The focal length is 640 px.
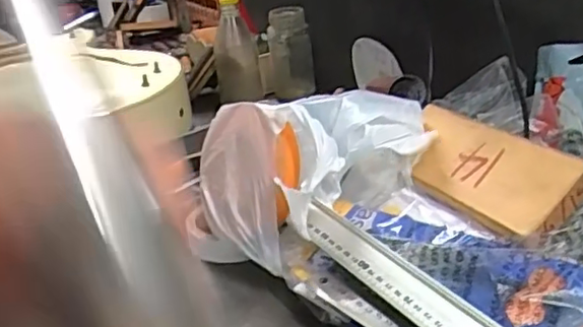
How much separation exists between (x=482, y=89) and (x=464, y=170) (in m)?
0.101

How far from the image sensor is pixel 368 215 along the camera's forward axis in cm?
55.3

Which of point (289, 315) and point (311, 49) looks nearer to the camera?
point (289, 315)

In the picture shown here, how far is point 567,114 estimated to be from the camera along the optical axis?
572mm

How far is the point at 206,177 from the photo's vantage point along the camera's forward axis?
0.604 m

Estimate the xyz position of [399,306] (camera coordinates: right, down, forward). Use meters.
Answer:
(0.075, 0.099, 0.438)

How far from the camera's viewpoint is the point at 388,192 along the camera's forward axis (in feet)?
1.850

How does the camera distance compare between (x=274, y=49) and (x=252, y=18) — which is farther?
(x=252, y=18)

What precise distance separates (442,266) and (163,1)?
1.350m

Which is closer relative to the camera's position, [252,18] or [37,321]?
[37,321]

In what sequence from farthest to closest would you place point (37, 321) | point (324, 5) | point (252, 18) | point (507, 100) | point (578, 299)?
point (252, 18), point (324, 5), point (507, 100), point (37, 321), point (578, 299)

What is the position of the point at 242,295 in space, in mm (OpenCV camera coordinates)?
(-43, 115, 558)

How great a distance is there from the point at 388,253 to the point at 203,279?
0.190m

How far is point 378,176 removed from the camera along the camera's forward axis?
0.567 metres

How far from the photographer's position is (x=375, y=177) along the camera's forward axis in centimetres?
56.7

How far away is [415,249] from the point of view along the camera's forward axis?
1.563ft

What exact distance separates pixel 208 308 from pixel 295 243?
94 millimetres

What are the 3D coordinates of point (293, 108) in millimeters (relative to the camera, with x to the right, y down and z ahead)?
(1, -46, 527)

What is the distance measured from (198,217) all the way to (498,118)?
0.303 m

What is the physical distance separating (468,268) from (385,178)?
5.71 inches

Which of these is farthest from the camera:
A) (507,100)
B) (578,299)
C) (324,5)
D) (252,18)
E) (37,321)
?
(252,18)

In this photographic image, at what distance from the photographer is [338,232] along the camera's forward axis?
52.7 centimetres

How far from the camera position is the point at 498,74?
59.5cm
